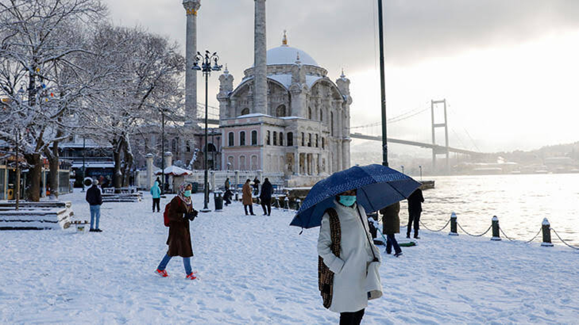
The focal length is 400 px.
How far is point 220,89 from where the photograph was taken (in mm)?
64562

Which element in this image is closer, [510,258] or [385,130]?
[510,258]

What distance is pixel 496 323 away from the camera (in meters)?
4.59

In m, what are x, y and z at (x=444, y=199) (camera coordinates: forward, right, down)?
(41.31, 15.88, 3.75)

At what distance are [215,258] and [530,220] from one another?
21.0 m

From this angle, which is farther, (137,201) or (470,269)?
(137,201)

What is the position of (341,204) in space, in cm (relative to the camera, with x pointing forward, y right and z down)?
(331, 43, 34)

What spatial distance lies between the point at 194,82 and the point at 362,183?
5202cm

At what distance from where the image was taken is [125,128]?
2491 centimetres

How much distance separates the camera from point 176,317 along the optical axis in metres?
4.78

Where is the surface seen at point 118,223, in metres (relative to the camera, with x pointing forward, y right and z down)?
(14.18, -6.02, 2.16)

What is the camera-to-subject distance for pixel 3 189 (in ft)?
70.4

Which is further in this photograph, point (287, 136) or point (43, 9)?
point (287, 136)

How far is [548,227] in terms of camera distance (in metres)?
9.92

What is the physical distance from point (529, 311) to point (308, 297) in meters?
2.75

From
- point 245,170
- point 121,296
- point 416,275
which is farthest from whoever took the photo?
point 245,170

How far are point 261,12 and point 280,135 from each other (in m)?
15.3

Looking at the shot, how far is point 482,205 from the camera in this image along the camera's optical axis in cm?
3325

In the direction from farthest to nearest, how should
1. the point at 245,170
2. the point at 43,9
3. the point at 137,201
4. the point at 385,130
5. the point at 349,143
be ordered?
1. the point at 349,143
2. the point at 245,170
3. the point at 137,201
4. the point at 43,9
5. the point at 385,130

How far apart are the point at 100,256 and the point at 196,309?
4.29 m

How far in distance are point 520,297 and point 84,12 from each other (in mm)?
14060

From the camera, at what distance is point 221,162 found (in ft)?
171

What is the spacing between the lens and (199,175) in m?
38.4
